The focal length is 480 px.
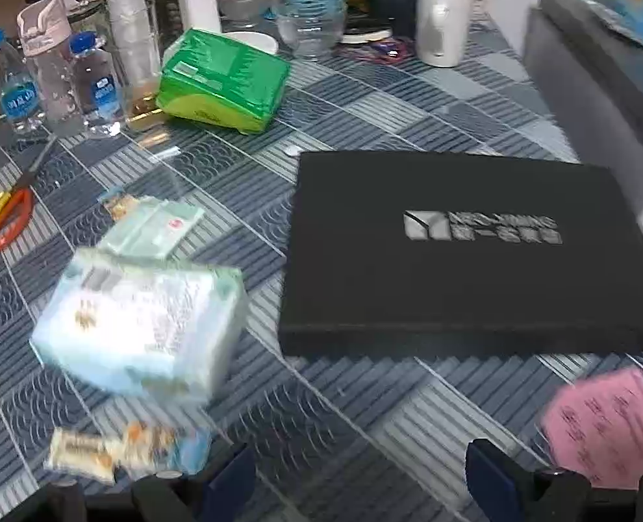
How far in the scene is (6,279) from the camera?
0.437 metres

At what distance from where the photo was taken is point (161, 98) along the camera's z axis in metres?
0.512

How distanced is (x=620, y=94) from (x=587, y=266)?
38.6 cm

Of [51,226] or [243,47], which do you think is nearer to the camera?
[51,226]

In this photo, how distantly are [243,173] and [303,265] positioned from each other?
184 millimetres

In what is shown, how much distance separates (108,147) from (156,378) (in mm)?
375

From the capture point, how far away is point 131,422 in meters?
0.325

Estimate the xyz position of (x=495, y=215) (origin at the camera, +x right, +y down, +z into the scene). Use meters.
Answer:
(0.146, -0.042, 0.393)

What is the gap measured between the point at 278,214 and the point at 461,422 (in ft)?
0.833

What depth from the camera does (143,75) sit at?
0.589 m

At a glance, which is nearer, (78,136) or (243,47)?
(243,47)

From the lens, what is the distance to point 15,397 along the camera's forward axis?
34.7 cm

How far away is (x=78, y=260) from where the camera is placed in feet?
1.209

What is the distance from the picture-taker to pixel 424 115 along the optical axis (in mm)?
565

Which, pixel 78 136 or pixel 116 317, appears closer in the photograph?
pixel 116 317

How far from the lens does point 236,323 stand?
0.348 meters

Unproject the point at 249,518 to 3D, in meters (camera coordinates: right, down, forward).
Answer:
(-0.050, 0.165, 0.281)

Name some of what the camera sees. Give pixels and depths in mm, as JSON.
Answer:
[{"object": "flat black box", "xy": [469, 248], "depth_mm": 370}, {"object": "white mug", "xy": [443, 21], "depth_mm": 583}, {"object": "green pack", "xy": [223, 80], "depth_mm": 518}, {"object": "pink handwritten note", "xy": [609, 430], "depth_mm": 300}, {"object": "pale tissue pack", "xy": [141, 323], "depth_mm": 335}]
